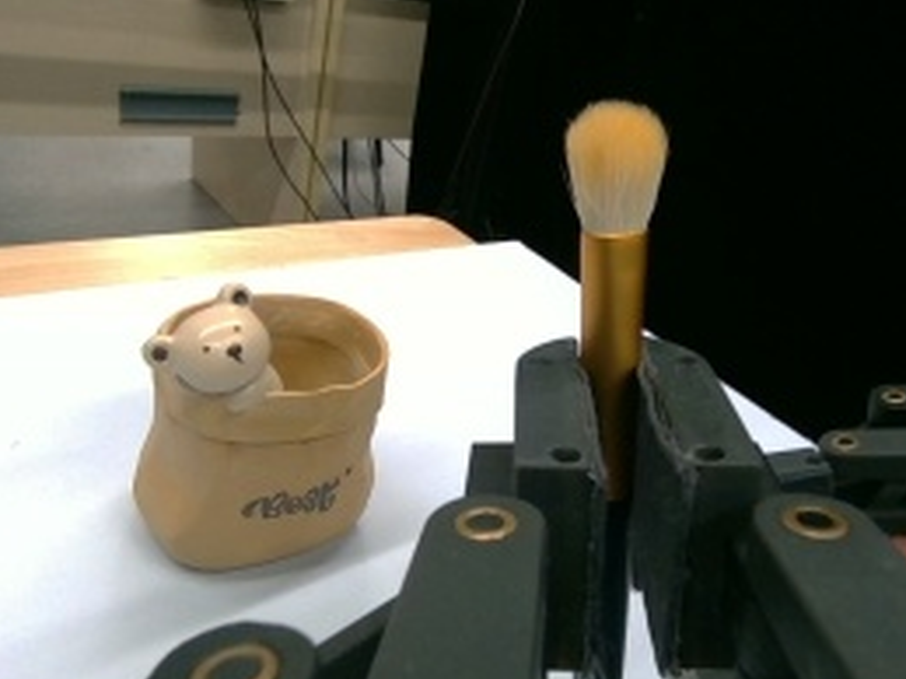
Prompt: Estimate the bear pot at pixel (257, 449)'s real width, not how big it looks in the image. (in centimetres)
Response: about 7.3 cm

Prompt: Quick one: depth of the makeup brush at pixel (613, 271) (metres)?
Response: about 0.100 m

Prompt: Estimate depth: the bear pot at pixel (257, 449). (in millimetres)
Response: about 245 mm

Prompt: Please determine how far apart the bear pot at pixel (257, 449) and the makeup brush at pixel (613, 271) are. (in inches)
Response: about 7.1 in

